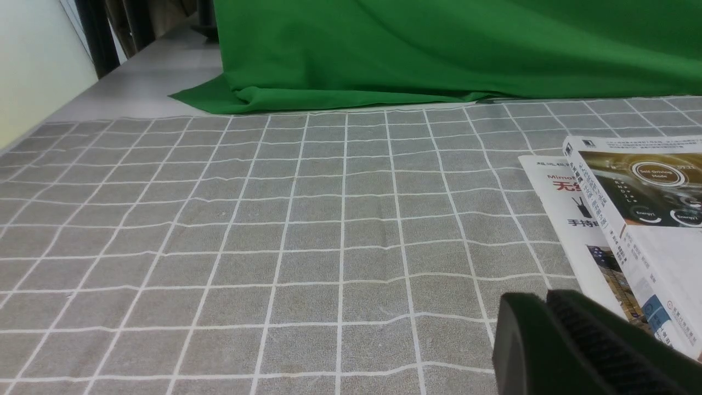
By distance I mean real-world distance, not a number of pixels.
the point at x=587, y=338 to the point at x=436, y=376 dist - 0.216 meters.
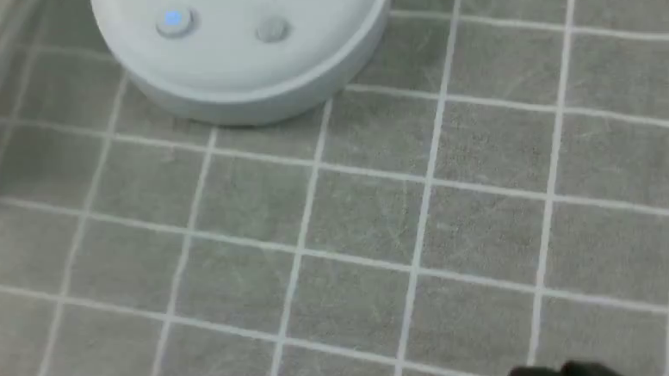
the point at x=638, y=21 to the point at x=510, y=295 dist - 0.137 meters.
